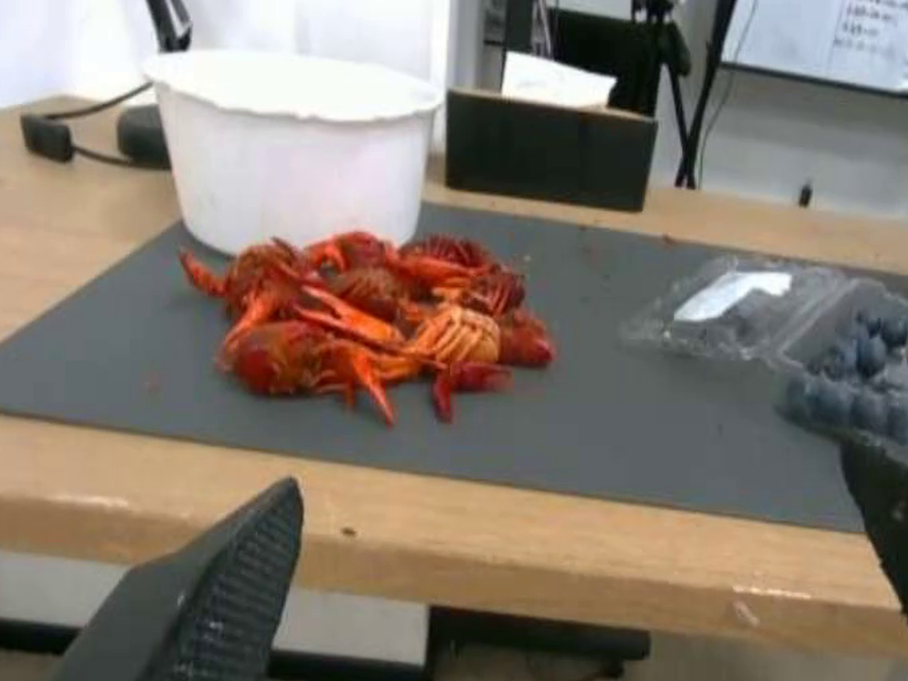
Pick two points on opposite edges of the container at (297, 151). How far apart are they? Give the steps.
Actual size ≈ 18.7 cm
Edges: (168, 151), (426, 151)
Apparent size = 426 − 168 = 258 px
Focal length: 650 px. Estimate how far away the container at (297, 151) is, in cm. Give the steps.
Depth = focal length × actual size ÷ apparent size = 650 × 18.7 ÷ 258 = 47.1 cm
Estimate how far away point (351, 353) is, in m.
0.34
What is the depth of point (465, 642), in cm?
129.6
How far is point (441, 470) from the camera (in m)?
0.32
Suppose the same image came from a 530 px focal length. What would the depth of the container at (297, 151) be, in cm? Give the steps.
Depth = focal length × actual size ÷ apparent size = 530 × 18.7 ÷ 258 = 38.4 cm
